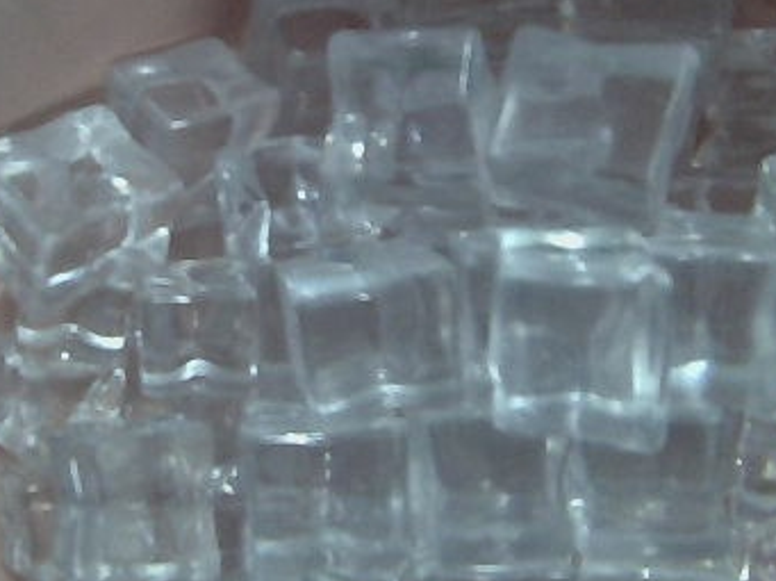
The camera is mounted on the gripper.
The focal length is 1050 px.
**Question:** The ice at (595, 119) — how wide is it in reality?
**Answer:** Approx. 2.6 centimeters.

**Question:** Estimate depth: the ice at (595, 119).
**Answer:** Approx. 14.5 centimeters.

